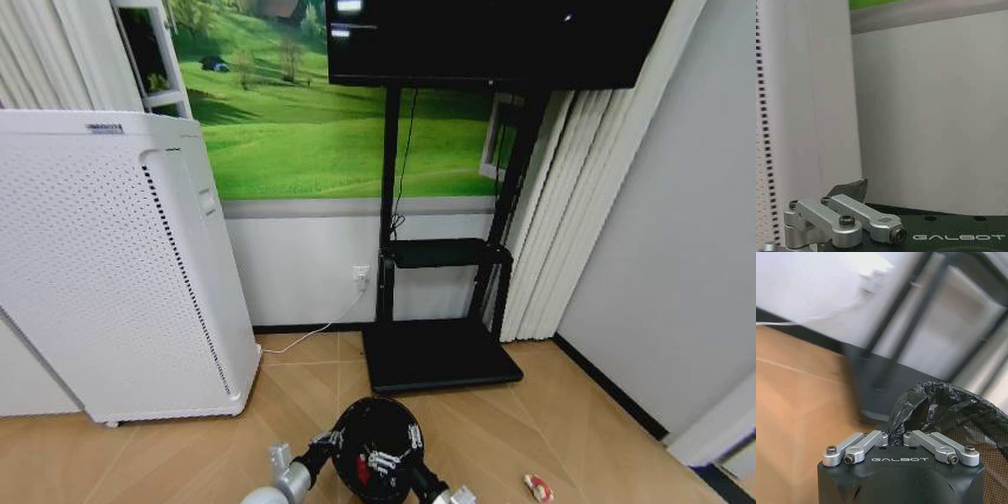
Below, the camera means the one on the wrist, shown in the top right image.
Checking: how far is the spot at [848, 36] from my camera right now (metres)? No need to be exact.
Roughly 0.92 metres
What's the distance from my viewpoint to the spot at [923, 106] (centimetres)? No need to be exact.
Roughly 111 centimetres
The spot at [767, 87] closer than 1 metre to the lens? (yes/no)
Yes
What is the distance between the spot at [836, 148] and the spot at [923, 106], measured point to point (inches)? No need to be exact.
Roughly 14 inches
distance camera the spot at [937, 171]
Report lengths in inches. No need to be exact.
Roughly 44 inches
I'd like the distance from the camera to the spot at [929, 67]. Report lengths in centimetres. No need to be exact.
Roughly 108 centimetres
